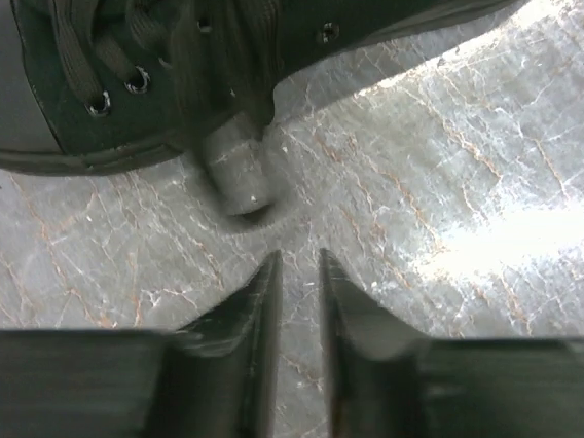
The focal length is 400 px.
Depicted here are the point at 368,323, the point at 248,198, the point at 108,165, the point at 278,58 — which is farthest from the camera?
the point at 248,198

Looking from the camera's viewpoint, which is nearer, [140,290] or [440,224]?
[440,224]

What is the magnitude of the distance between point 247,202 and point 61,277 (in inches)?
4.07

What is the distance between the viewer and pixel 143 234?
192mm

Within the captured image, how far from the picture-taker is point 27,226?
0.667 feet

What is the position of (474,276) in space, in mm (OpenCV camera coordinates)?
(76, 24, 165)

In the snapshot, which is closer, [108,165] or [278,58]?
[278,58]

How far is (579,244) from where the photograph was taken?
156mm

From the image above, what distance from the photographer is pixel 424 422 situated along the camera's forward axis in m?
0.031

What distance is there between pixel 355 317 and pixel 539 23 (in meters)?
0.143

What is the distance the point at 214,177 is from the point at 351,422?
0.137 metres

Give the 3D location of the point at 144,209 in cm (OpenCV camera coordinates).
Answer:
(-6.9, -0.5, 19.0)

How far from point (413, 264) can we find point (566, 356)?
0.140 m

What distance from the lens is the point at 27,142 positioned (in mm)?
149

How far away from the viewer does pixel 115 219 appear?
19.4cm

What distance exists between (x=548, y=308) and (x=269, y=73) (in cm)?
14.3

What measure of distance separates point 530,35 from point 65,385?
0.605 ft

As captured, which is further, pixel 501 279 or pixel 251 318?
pixel 501 279

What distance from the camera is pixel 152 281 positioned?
0.193m

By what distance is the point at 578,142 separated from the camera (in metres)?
0.152

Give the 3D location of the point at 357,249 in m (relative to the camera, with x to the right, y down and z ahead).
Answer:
(0.028, 0.013, 0.173)

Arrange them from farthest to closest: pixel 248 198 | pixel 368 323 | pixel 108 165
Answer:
pixel 248 198
pixel 108 165
pixel 368 323

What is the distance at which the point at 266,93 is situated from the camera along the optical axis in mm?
146
